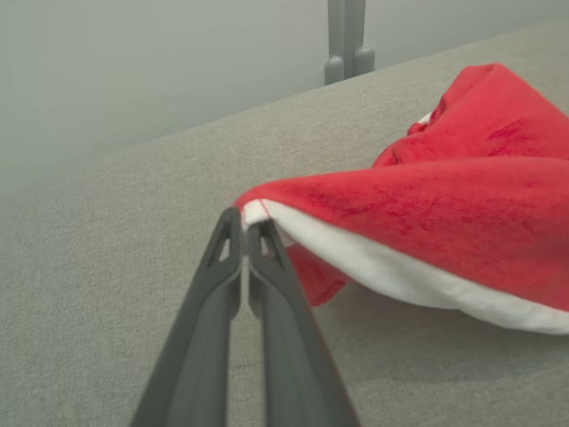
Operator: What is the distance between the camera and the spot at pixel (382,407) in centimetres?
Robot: 19.7 centimeters
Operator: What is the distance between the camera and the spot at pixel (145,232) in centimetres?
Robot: 28.5 centimeters
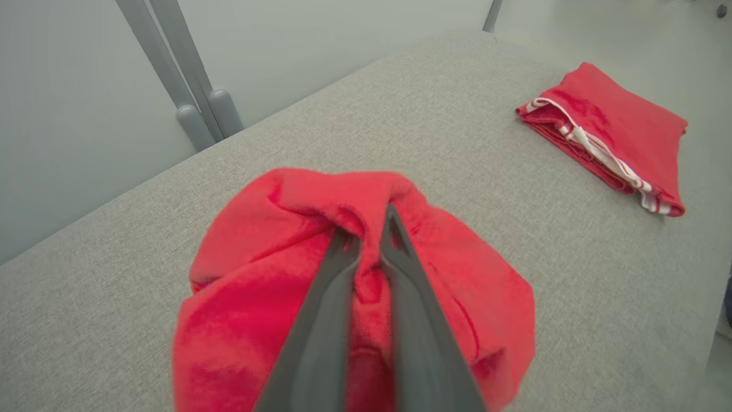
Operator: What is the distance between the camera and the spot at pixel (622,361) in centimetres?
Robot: 23.2 centimeters
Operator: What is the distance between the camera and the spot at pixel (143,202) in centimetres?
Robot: 27.5 centimeters
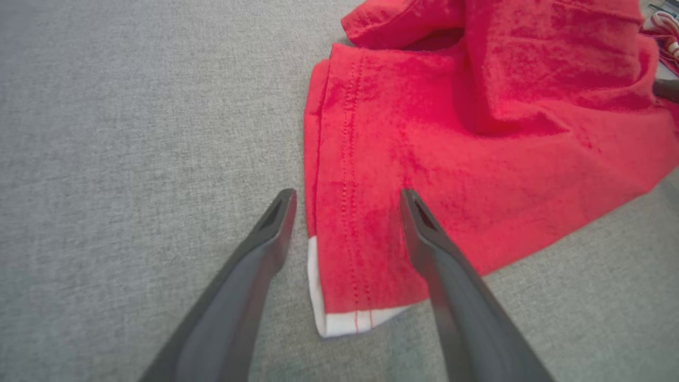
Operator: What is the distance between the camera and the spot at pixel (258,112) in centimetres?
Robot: 13.5 centimeters
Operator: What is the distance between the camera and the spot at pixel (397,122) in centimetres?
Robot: 13.9 centimeters
